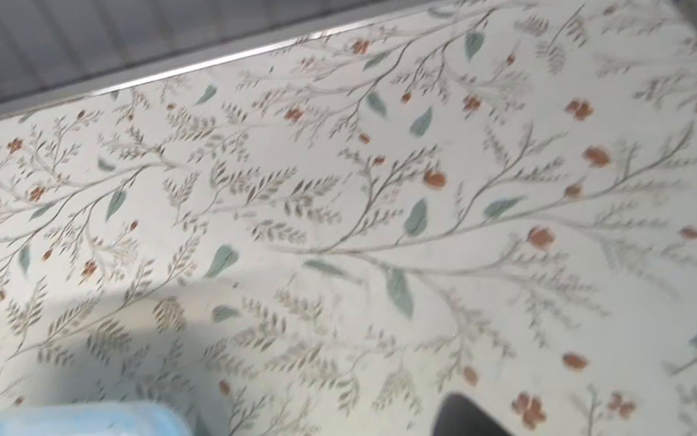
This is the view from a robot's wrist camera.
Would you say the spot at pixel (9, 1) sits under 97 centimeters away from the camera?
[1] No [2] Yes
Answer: 2
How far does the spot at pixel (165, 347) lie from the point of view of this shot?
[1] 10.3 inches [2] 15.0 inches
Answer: 2
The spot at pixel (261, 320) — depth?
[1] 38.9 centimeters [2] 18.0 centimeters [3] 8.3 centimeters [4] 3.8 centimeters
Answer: 1
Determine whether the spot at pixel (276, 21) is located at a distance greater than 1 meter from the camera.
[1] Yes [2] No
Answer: 2
